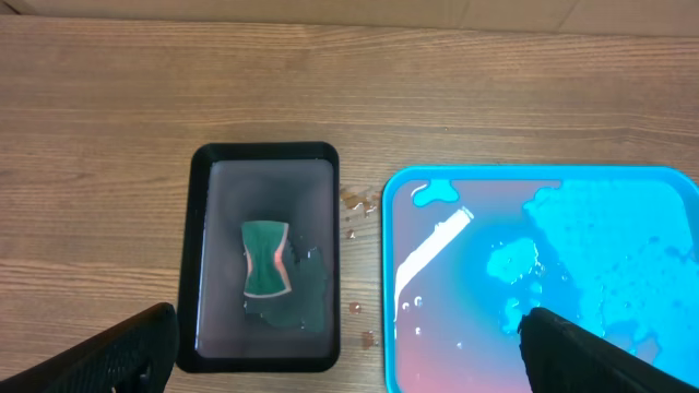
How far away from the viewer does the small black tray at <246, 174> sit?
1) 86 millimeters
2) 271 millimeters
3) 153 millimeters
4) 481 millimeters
4) 481 millimeters
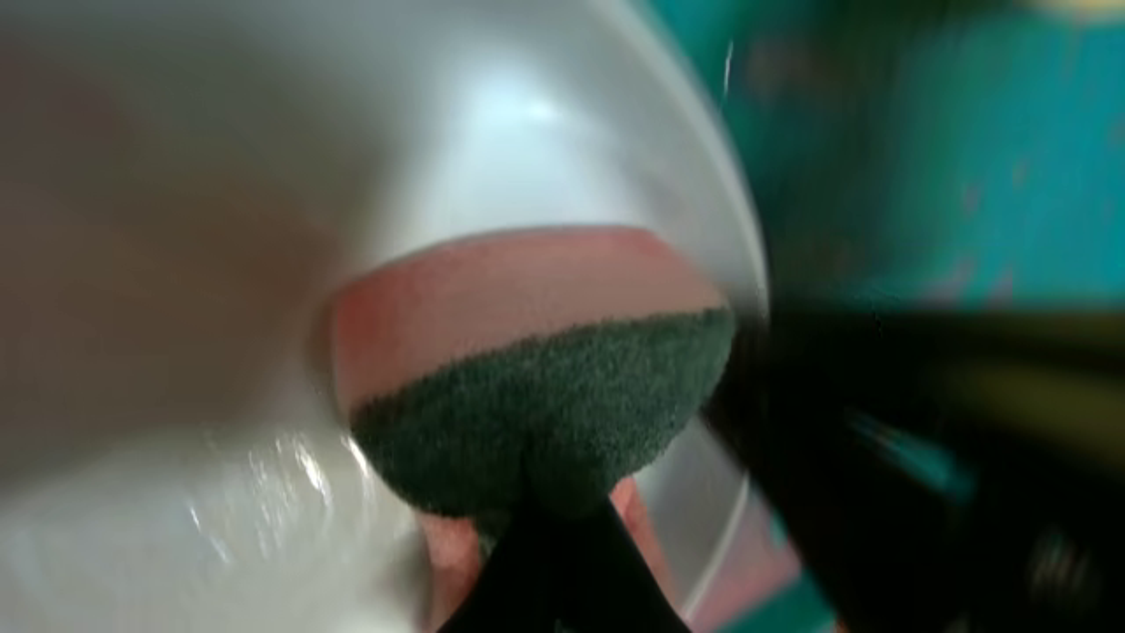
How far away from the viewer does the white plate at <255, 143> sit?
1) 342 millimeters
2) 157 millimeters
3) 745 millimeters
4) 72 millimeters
4) 72 millimeters
